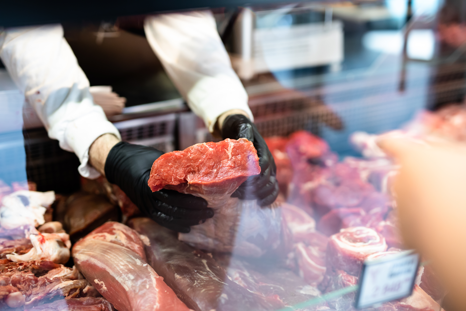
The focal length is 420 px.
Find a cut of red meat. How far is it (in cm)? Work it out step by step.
Location: (217, 190)
Edges: (183, 150), (265, 251)
Apparent size = √((265 − 183)² + (251 − 150)²) = 130 px
Actual size ≈ 18.0 cm
Distance = focal length × actual size ÷ apparent size = 420 × 18.0 ÷ 130 = 58.2 cm
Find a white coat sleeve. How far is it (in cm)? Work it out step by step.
Location: (197, 63)
Edges: (164, 14), (251, 119)
Apparent size = √((251 − 164)² + (119 − 14)²) = 136 px
Actual size ≈ 27.0 cm
Distance = focal length × actual size ÷ apparent size = 420 × 27.0 ÷ 136 = 83.4 cm
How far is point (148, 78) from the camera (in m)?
0.974
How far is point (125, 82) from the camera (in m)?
0.937
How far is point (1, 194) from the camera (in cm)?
71.7
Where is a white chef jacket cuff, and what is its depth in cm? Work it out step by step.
Location: (83, 137)
Edges: (78, 169), (95, 105)
Apparent size = √((95 − 78)² + (169 − 105)²) = 66 px
Actual size ≈ 11.5 cm
Distance = focal length × actual size ÷ apparent size = 420 × 11.5 ÷ 66 = 73.2 cm
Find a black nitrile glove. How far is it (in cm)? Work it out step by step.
Location: (147, 201)
Edges: (109, 152), (194, 224)
Apparent size = √((194 − 109)² + (224 − 152)²) = 111 px
Actual size ≈ 17.8 cm
Distance = focal length × actual size ÷ apparent size = 420 × 17.8 ÷ 111 = 67.4 cm
